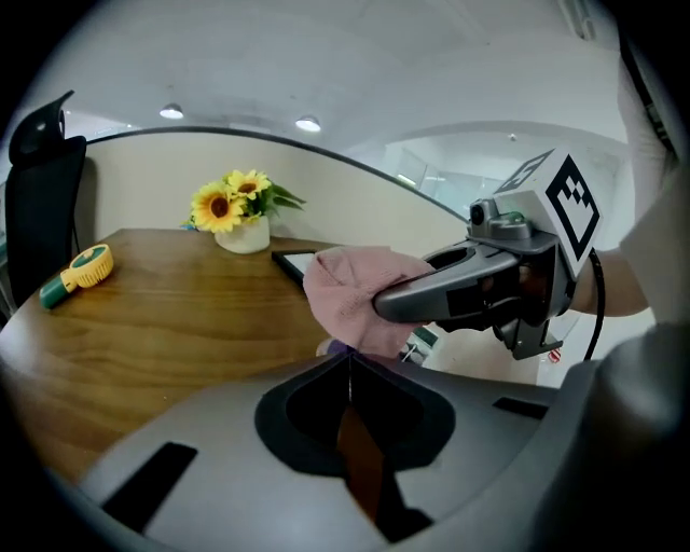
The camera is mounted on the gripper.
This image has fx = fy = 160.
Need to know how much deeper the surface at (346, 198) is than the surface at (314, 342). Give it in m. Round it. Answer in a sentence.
Relative to the camera, the surface at (346, 198) is deeper than the surface at (314, 342) by 0.31 m.
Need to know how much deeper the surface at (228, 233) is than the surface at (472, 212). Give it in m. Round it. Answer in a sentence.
Relative to the camera, the surface at (228, 233) is deeper than the surface at (472, 212) by 0.16 m.
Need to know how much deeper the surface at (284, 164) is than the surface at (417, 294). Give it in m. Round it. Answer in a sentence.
Relative to the camera, the surface at (284, 164) is deeper than the surface at (417, 294) by 0.27 m.
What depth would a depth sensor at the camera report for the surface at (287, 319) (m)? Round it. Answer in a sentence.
Relative to the camera, the surface at (287, 319) sits at a depth of 0.20 m.
